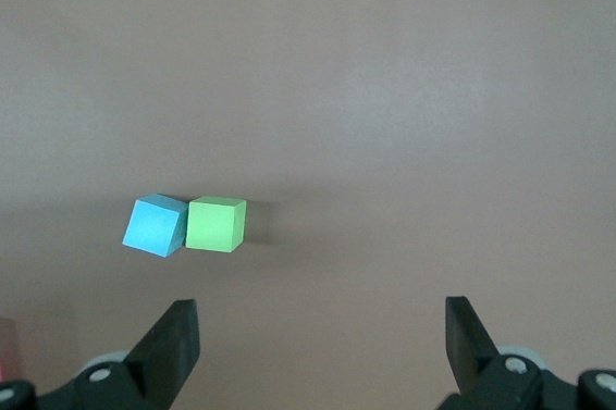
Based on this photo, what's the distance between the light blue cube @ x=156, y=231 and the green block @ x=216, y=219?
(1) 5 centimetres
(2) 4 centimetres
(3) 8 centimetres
(3)
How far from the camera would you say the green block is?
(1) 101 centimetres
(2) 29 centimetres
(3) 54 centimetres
(3)
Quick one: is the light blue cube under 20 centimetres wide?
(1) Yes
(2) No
(1)
